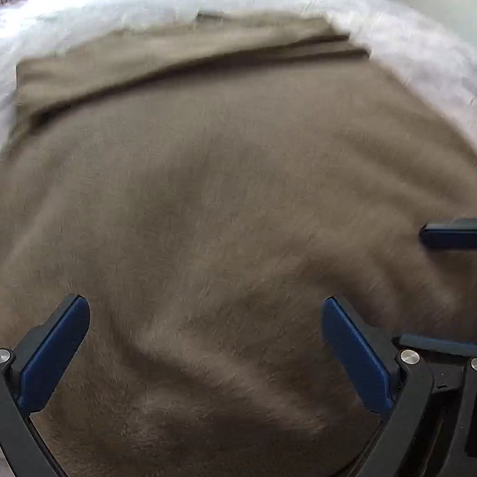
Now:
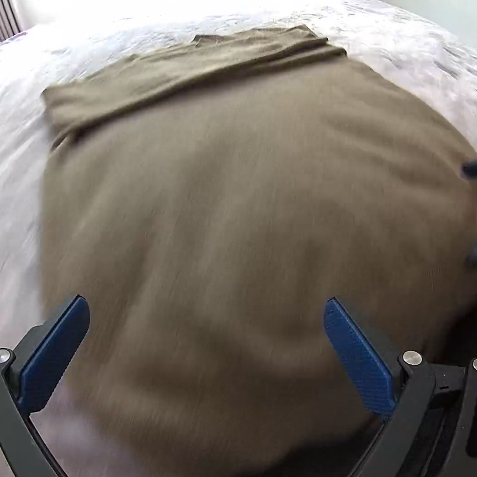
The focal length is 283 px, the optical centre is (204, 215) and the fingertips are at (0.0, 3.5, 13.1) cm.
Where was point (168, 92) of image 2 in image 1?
[155, 75]
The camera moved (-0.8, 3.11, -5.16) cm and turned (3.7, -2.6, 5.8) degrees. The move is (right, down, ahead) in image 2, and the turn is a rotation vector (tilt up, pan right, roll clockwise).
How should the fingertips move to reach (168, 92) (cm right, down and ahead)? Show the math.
In image 1: (155, 75)
Lens distortion: too large to triangulate
Depth by eye: about 31.1 cm
Right of the camera: about -4.2 cm
Down from the camera: about -14.5 cm
Offset = (right, down, depth) - fingertips = (-4.2, -14.5, 31.1) - (0.0, 3.5, 13.1) = (-4.2, -18.0, 18.0) cm
Between the fingers? no
